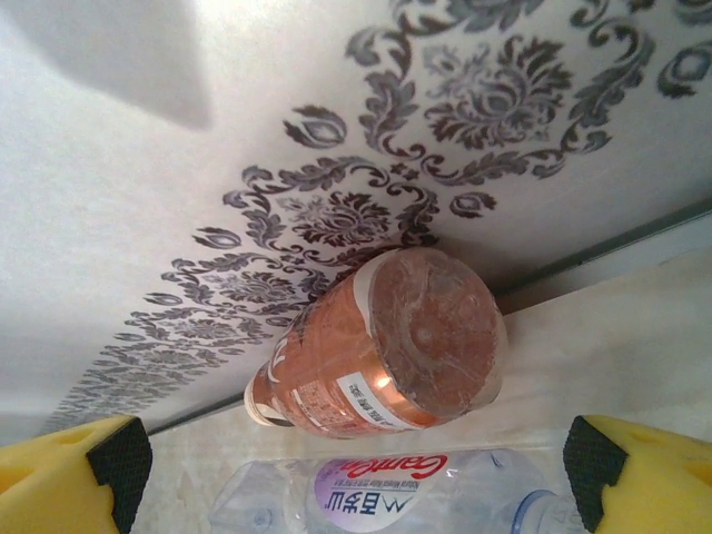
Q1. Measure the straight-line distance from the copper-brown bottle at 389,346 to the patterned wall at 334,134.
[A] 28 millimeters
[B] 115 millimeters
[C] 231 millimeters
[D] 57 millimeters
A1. D

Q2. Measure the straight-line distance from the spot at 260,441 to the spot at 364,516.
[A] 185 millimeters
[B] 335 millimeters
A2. A

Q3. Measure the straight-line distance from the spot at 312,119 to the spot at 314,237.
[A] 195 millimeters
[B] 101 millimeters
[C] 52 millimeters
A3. C

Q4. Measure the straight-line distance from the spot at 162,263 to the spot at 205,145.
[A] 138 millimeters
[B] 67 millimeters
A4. B

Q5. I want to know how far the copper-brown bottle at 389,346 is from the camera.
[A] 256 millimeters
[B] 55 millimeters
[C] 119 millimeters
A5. C

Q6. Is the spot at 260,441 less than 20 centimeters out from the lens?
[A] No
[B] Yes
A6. A

